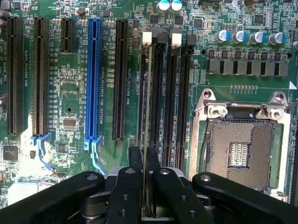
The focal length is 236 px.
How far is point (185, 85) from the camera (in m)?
0.178
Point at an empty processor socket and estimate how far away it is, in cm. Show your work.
Pixel: (241, 149)
Opposite edges: (206, 150), (270, 155)
Span in the image = √((270 - 206)² + (155 - 150)²) = 64 px
Actual span ≈ 5.0 cm
Depth = focal length × actual span / span in the image = 236 × 5.0 / 64 = 18.4 cm
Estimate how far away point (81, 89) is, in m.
0.184
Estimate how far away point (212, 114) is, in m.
0.176
